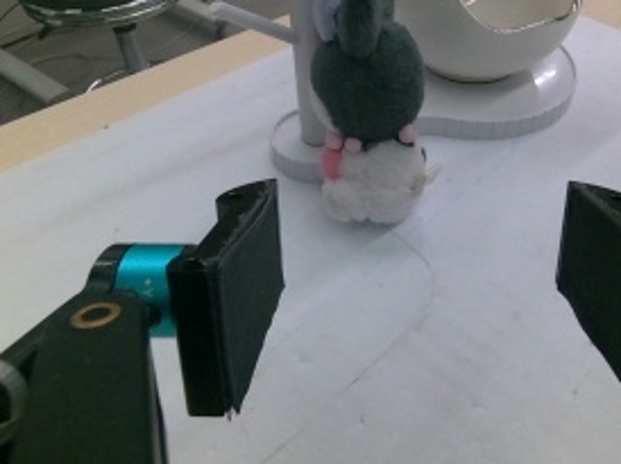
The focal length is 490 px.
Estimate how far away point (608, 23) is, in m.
0.482
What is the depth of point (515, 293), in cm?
24.6
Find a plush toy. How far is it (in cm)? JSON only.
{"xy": [366, 64], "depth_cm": 21.8}
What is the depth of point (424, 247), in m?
0.263
